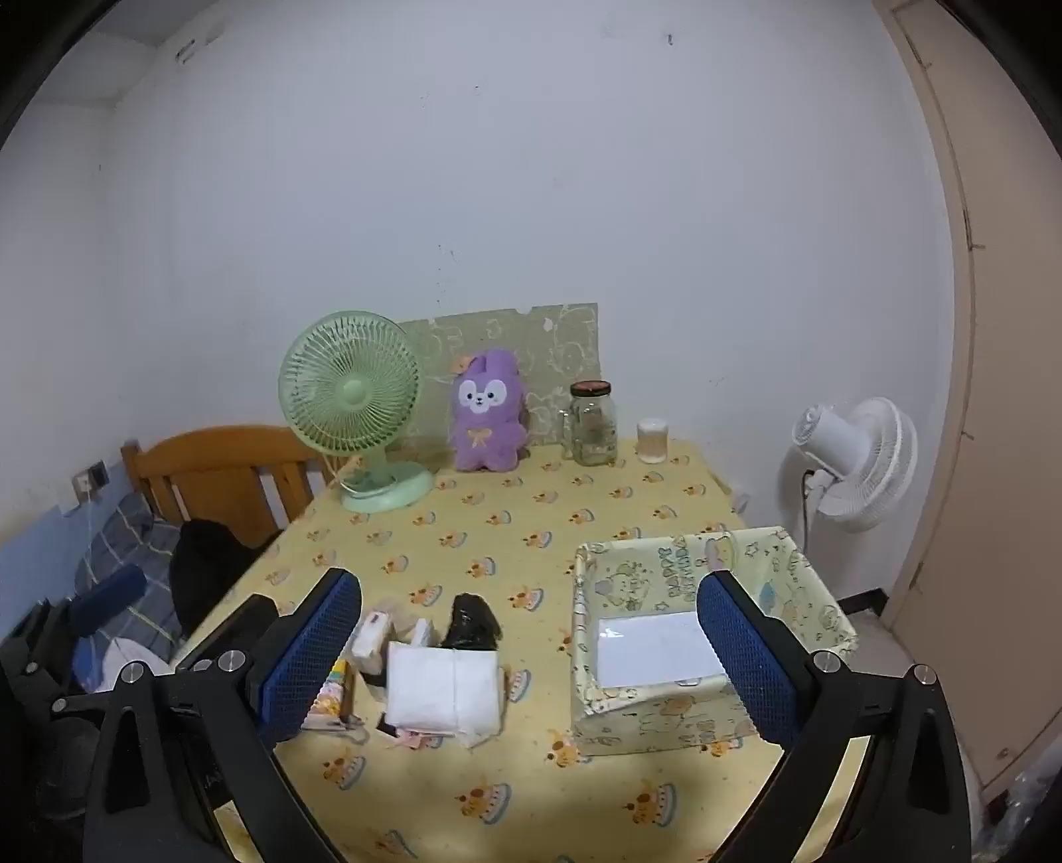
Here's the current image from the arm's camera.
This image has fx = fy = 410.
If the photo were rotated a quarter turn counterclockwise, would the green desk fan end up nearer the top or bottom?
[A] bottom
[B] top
[A] bottom
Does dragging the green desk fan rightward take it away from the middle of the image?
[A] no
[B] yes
[A] no
